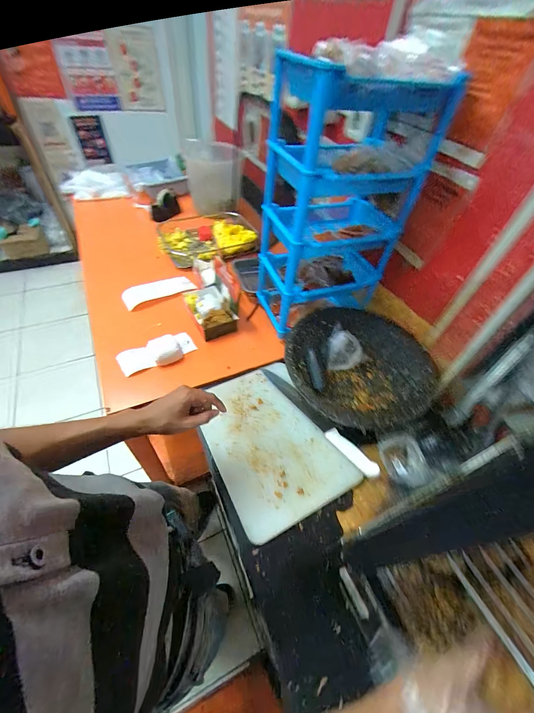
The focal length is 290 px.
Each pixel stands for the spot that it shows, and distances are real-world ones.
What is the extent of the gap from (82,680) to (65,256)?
7.599 ft

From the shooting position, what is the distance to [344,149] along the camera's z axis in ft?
2.204

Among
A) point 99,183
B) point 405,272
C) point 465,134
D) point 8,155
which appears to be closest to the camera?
point 465,134

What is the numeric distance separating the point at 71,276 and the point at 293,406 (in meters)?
1.957

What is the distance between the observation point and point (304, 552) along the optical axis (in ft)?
1.757

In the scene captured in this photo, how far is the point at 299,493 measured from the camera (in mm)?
579

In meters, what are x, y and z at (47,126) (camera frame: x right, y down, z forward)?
(-1.420, -1.490, 1.864)

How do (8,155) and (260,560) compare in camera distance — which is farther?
(8,155)

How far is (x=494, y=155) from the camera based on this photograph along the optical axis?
0.524 metres

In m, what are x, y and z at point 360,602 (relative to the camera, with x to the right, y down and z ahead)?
(0.140, 0.370, 0.433)

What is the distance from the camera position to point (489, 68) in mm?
505

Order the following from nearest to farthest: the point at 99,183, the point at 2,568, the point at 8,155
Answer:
the point at 2,568
the point at 99,183
the point at 8,155

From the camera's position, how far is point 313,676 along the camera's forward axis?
0.435m

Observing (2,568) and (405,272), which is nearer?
(2,568)

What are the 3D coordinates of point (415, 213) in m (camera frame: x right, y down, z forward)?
(0.354, -0.342, 0.687)

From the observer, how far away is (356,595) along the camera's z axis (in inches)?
17.24

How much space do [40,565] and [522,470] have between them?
74.8cm

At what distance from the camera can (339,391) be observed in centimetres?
68.5

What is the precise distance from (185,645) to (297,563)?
245 millimetres

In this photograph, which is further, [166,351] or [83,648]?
[166,351]

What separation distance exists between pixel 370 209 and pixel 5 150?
204.5cm

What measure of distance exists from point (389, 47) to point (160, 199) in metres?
1.066

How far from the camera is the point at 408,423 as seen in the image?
638 mm
